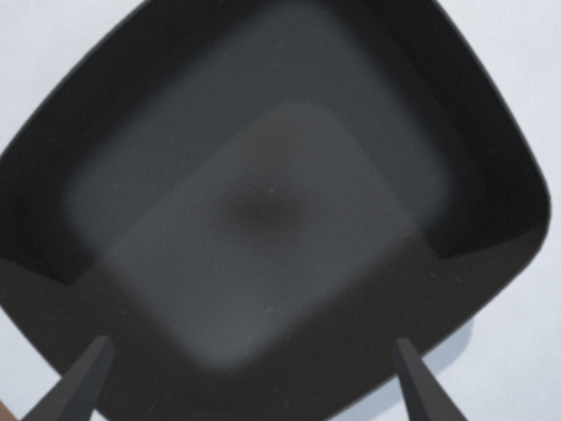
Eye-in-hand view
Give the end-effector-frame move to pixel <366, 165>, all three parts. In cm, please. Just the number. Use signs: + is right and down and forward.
5.6, -1.5, 12.1
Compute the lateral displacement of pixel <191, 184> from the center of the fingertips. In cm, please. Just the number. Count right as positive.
-4.1
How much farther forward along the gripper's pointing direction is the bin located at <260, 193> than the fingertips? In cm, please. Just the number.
11.6
